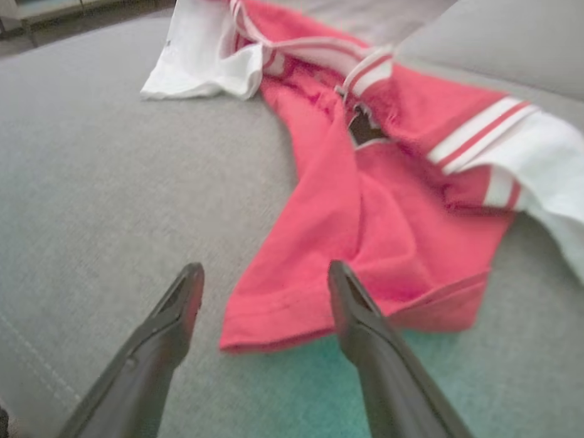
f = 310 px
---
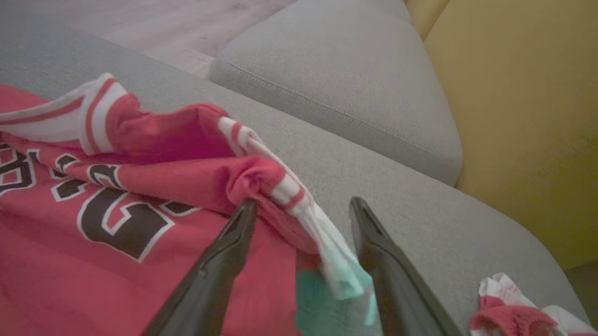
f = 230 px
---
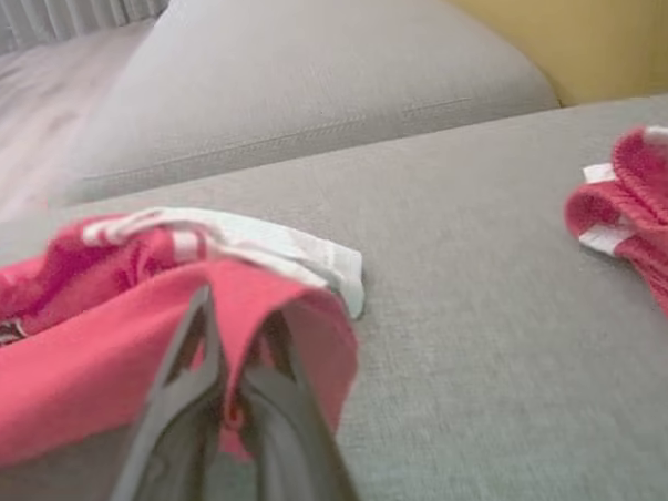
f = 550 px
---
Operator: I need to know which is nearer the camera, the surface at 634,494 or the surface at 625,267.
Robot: Comparing how far the surface at 634,494 and the surface at 625,267 are from the camera, the nearer is the surface at 634,494.
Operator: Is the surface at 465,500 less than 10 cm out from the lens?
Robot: no
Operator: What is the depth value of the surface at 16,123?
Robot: The z-distance from the camera to the surface at 16,123 is 197.0 cm.
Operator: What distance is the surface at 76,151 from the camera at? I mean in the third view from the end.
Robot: Seen from the camera, the surface at 76,151 lies at a depth of 21.9 cm.
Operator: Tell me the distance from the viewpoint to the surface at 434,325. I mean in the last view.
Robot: The range from the camera to the surface at 434,325 is 23.9 cm.
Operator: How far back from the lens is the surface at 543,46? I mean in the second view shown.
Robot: The surface at 543,46 appears at a camera distance of 41.6 cm.
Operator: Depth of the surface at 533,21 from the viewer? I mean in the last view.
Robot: The estimated depth of the surface at 533,21 from the camera is 66.5 cm.
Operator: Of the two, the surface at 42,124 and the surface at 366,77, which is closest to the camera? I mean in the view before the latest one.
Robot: The surface at 42,124 and the surface at 366,77 differ in depth, and the closer of them is the surface at 42,124.
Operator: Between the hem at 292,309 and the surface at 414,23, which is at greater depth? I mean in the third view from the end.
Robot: Of the hem at 292,309 and the surface at 414,23, the camera is farther from the surface at 414,23.
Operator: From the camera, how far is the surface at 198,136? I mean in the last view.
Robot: Looking through the camera, the surface at 198,136 is about 56.6 cm away.
